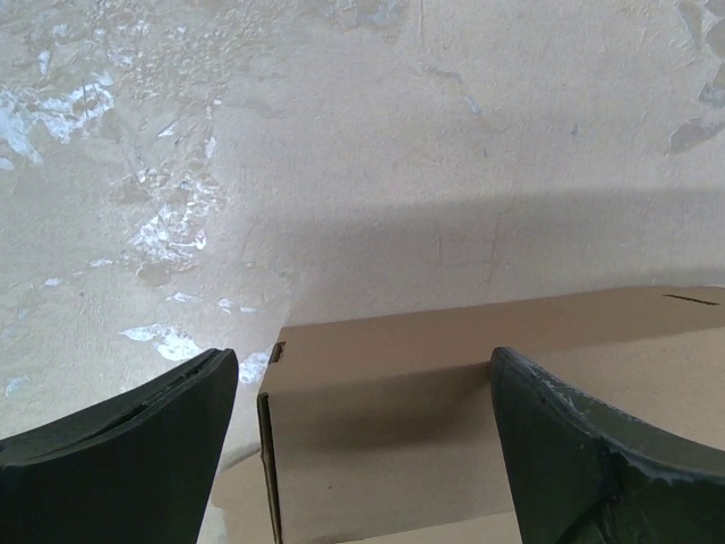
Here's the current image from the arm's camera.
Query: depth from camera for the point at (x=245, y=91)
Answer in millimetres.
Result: 215 mm
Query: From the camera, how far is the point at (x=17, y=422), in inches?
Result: 9.1 in
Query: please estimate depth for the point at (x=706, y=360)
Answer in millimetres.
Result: 151 mm
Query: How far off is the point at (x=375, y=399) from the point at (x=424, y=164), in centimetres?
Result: 12.5 cm
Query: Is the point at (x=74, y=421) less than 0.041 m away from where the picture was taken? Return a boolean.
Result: False
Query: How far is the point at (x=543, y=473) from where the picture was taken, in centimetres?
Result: 9.8 cm
